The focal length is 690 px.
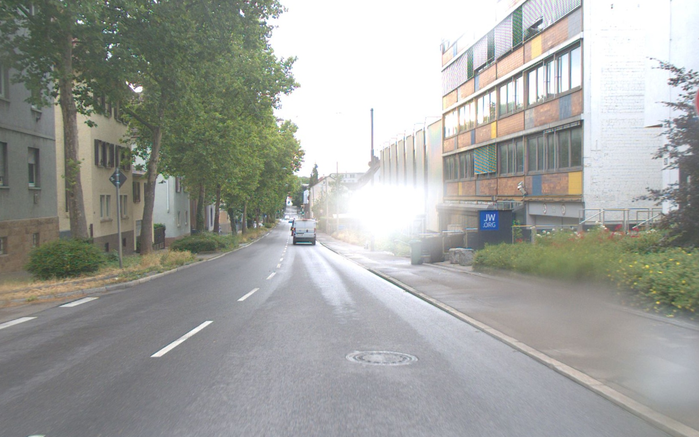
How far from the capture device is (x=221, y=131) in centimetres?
3699

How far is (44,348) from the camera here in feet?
29.0

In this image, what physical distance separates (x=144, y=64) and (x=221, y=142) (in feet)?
41.8

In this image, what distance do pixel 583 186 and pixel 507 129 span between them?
10.8 meters

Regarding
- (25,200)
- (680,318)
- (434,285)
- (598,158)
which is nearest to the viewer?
(680,318)

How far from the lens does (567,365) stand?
289 inches

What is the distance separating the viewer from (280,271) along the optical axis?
2304 cm

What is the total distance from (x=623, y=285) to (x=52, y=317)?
977cm

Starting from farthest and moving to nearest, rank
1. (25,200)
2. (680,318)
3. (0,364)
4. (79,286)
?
(25,200), (79,286), (680,318), (0,364)

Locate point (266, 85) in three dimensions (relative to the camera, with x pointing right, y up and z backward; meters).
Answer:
(-4.71, 7.17, -38.94)

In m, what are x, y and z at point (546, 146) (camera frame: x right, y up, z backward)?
(9.65, 3.36, -33.93)

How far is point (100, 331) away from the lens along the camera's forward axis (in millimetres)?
10037

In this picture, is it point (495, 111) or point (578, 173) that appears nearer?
point (578, 173)

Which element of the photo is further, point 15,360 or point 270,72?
point 270,72

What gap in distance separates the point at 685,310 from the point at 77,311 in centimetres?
1014

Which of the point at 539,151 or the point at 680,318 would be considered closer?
the point at 680,318

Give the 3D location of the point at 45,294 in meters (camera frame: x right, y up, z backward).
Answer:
(-6.33, -1.51, -14.21)

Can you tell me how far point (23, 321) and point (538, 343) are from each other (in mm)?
8216

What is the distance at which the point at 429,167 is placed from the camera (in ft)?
205

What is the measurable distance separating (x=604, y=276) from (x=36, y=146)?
2424 cm

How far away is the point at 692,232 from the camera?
1421 cm

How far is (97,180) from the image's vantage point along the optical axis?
124 feet

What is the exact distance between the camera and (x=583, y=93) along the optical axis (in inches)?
1162
